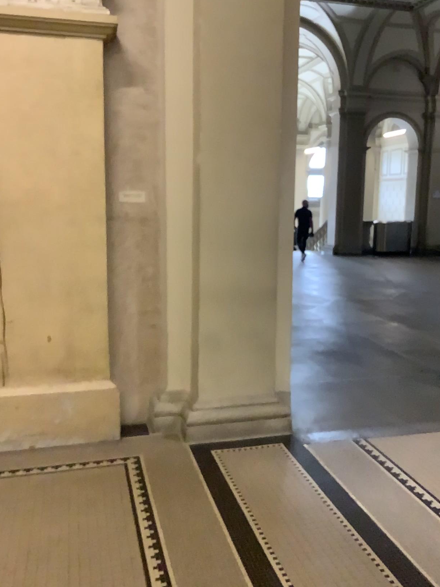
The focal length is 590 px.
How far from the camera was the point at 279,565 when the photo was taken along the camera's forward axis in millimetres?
2562

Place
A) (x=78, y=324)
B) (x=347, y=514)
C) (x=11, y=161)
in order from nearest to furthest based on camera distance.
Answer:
(x=347, y=514) < (x=11, y=161) < (x=78, y=324)

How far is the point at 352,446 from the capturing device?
379cm

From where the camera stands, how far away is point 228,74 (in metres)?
3.61

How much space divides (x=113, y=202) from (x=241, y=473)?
1.93m

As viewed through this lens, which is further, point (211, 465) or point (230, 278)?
point (230, 278)

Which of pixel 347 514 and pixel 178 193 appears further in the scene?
pixel 178 193

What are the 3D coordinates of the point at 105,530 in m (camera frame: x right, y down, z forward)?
(-0.54, 1.12, 2.83)

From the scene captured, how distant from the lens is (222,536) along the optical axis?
278 centimetres

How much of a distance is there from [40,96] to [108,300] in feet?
4.51

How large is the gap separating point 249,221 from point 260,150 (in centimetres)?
47

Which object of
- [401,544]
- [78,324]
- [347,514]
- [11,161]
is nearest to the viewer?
[401,544]

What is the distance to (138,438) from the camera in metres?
3.91

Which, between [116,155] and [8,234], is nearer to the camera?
[8,234]

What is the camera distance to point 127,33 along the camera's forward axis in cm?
372

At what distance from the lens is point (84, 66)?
3527 millimetres

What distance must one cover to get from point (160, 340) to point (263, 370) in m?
0.75

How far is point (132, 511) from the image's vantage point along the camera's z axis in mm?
3002

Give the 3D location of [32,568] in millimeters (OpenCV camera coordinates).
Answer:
(-799, 1173, 2556)

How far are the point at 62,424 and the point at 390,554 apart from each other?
2148 millimetres

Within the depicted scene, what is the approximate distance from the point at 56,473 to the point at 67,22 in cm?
264

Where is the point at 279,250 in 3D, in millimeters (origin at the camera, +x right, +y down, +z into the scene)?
(417, -298, 4089)

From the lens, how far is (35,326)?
371 centimetres
